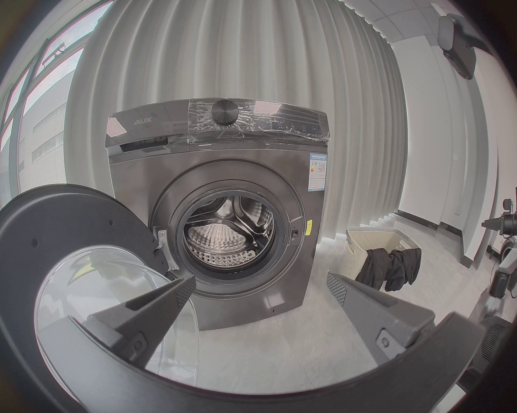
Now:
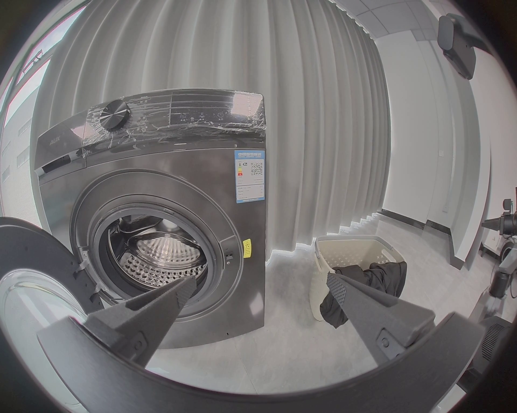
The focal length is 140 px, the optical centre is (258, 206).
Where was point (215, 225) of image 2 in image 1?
[290, 207]
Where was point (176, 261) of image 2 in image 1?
[227, 246]
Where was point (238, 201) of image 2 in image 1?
[309, 190]
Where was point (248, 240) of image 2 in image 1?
[310, 221]
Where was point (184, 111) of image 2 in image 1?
[280, 120]
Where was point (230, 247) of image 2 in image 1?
[297, 226]
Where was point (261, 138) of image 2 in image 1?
[325, 145]
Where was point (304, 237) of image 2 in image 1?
[329, 232]
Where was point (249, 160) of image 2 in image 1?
[318, 161]
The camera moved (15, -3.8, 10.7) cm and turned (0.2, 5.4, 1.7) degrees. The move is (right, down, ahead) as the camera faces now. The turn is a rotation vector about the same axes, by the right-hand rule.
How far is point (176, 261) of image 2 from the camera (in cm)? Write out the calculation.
In image 1: (227, 246)
Lens distortion: too large to triangulate
Depth by eye ≈ 52.3 cm
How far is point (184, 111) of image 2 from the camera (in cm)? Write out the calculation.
In image 1: (280, 120)
Lens distortion: too large to triangulate
Depth by eye ≈ 20.0 cm
